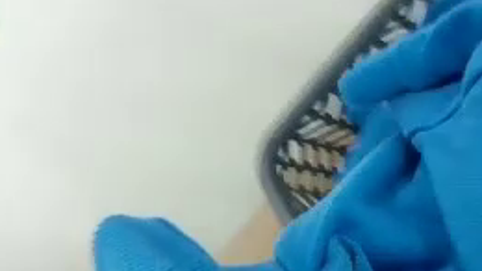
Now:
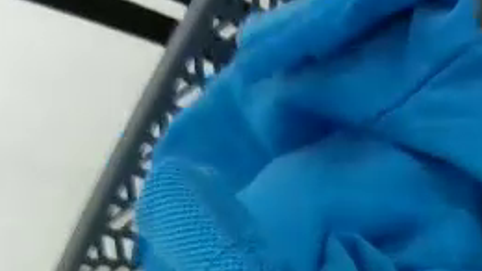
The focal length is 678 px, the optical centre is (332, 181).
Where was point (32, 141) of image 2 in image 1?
out of view
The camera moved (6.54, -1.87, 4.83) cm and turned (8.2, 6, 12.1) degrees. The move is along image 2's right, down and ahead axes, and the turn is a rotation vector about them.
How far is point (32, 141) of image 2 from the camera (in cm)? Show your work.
In image 1: out of view, so can't triangulate
Estimated depth ~ 70.8 cm
